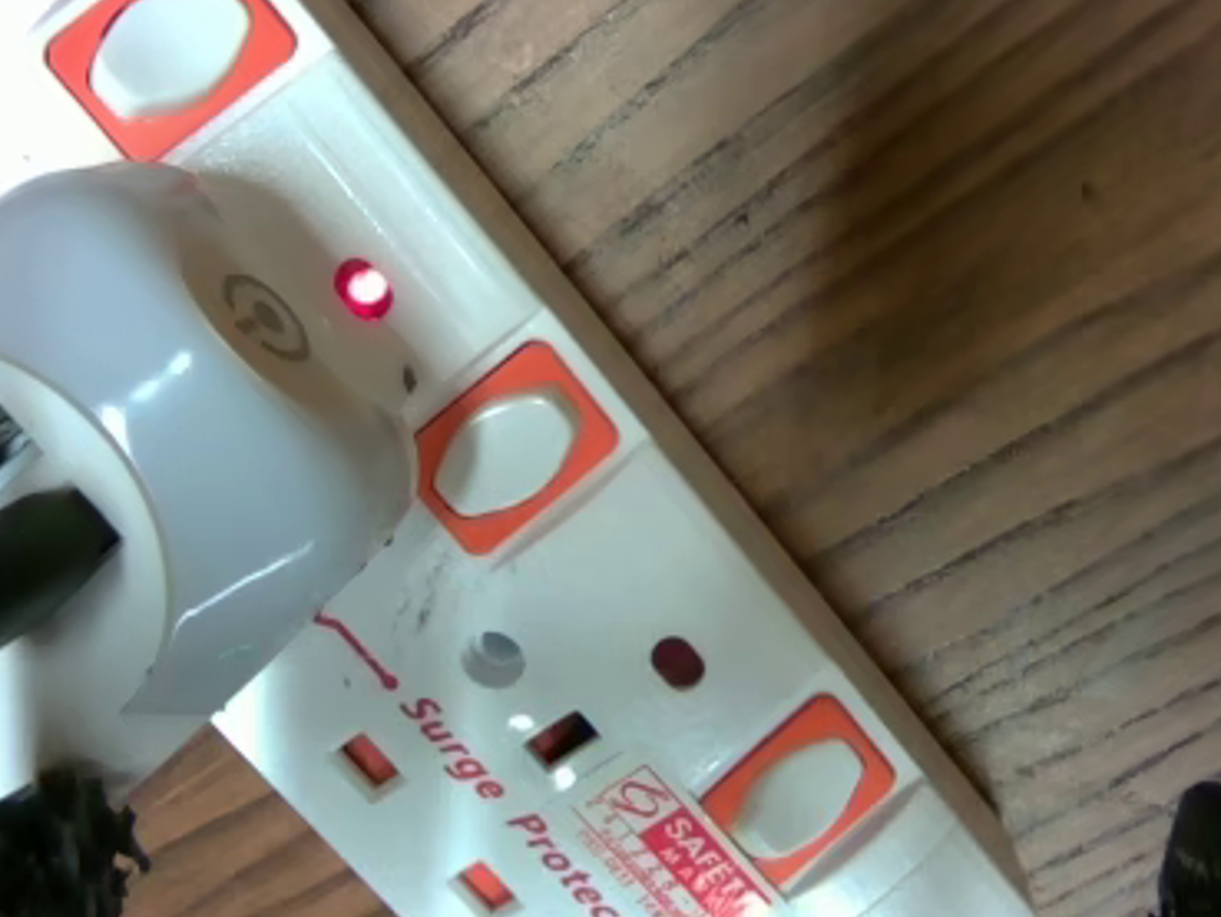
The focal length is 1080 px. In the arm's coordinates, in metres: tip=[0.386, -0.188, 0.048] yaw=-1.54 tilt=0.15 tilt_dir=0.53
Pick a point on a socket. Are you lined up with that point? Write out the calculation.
Socket: pixel (597, 647)
Going straight down, the gripper lands at: (668, 665)
Gap right in the picture ≈ -0.008 m
Gap up in the picture ≈ 0.002 m
Picture right, in the arm's axes = (cos(yaw), sin(yaw)) = (cos(-1.54), sin(-1.54)) = (0.031, -1.000)
Picture up, in the arm's axes = (-sin(yaw), cos(yaw)) = (1.000, 0.031)
Move = gap right * picture right + gap up * picture up = -0.008 * (0.031, -1.000) + 0.002 * (1.000, 0.031) = (0.002, 0.008) m
Goal = tip + move = (0.386, -0.188) + (0.002, 0.008) = (0.388, -0.180) m
Length of the move = sqrt(0.002^2 + 0.008^2) = 0.008 m
Lined up (within 0.02 m)? 0.008 < 0.02, so yes
